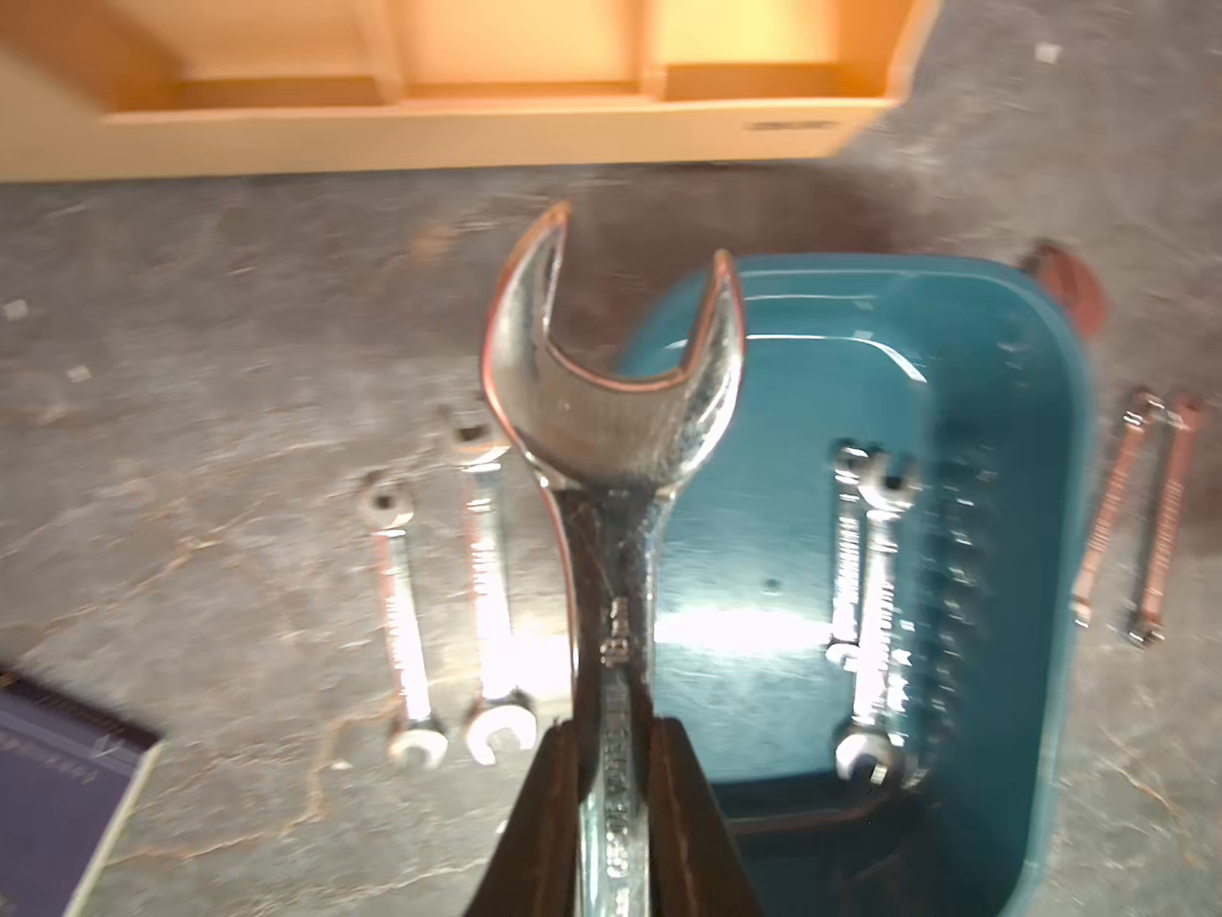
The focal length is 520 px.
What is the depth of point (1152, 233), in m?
0.235
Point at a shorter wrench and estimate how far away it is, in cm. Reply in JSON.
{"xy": [504, 708], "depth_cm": 22.8}
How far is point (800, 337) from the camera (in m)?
0.222
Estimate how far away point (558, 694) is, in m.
0.234
